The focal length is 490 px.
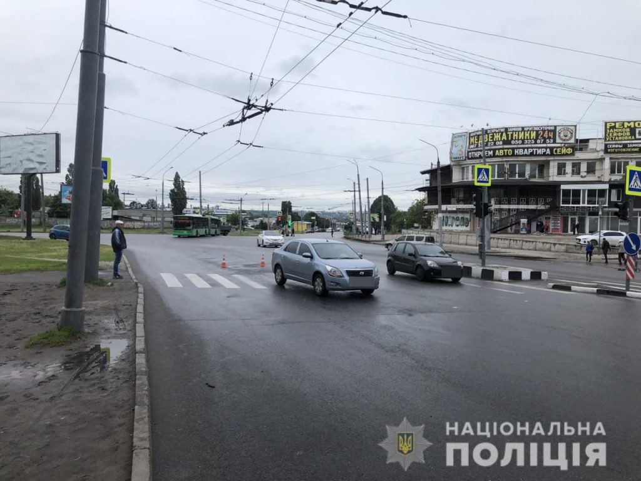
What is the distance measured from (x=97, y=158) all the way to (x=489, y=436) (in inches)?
469

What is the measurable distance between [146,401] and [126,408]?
200mm

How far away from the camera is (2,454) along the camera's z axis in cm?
391

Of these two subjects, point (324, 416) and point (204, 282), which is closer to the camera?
point (324, 416)

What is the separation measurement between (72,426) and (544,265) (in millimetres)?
29370

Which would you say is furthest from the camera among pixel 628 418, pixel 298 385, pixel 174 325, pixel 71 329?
pixel 174 325

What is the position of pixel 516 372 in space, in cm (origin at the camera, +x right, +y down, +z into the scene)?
(250, 169, 632)

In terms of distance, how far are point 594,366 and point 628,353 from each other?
3.67ft

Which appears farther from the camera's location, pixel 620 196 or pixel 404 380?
pixel 620 196

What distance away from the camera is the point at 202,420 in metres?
4.75

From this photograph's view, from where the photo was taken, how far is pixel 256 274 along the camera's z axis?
19.4 m

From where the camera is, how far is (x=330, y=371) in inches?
249

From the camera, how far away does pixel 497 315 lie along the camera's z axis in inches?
420

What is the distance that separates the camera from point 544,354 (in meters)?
7.22

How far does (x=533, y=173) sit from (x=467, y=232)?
10.8 meters

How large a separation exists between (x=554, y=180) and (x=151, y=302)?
2249 inches

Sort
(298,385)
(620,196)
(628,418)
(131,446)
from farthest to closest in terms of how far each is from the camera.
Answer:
(620,196)
(298,385)
(628,418)
(131,446)

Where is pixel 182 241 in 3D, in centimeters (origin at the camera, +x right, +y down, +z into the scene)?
(-1344, 9, 4806)

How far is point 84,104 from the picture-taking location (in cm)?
786

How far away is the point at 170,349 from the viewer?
7527mm

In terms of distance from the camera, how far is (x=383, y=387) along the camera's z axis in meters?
5.71

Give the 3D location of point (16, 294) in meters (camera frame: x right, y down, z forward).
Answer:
(-7.43, 1.31, 12.07)

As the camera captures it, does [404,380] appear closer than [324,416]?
No
